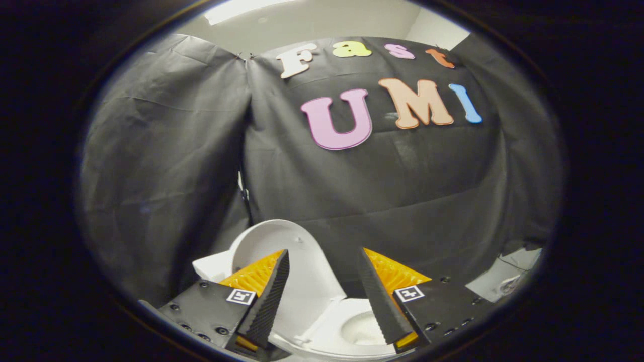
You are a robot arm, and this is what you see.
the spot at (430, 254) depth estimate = 0.60 m
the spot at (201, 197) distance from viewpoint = 0.46 m
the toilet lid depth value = 0.42 m
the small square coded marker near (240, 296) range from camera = 0.06 m
